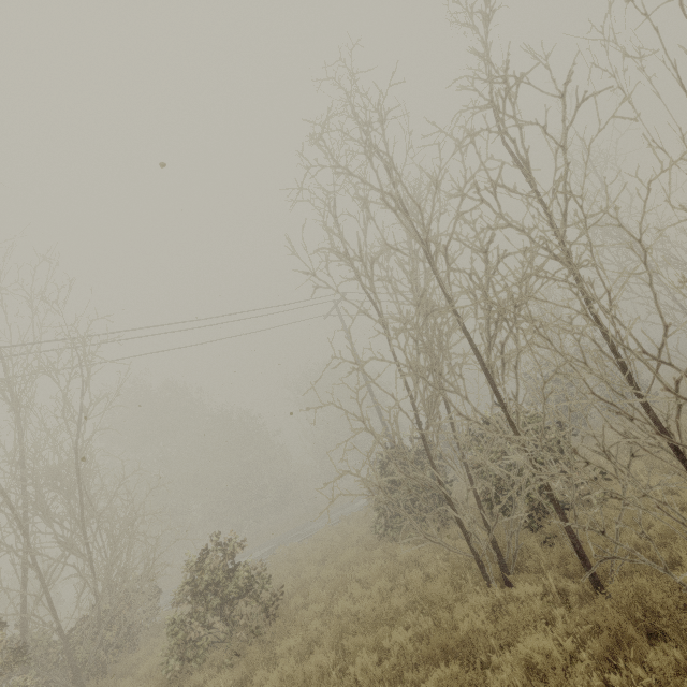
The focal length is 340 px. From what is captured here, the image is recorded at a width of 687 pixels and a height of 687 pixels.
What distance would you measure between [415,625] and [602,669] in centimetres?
342

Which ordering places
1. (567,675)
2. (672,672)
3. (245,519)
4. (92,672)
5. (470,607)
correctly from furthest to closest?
(245,519), (92,672), (470,607), (567,675), (672,672)

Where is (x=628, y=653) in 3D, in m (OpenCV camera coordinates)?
(3.20, 3.48, 3.86)

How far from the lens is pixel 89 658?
401 inches

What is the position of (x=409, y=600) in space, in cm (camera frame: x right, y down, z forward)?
(149, 582, 777)

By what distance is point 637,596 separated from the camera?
4.89 m

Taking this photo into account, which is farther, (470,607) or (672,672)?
(470,607)

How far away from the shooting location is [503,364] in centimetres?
615

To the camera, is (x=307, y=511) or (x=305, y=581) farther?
(x=307, y=511)

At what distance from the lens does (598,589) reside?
5.26 m

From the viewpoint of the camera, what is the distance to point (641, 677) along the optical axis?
12.5ft

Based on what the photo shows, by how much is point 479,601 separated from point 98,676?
11.5 metres

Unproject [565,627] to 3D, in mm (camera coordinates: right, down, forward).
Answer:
(3148, 4033, 4879)

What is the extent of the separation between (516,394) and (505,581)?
421cm

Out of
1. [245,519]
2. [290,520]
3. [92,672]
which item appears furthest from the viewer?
[290,520]

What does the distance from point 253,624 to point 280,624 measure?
187 cm

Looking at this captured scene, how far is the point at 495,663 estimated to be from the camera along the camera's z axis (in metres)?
4.88

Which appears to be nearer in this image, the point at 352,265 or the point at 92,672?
the point at 352,265

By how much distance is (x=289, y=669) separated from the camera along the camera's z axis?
20.3 ft

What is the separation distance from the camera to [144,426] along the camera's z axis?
32.0 m
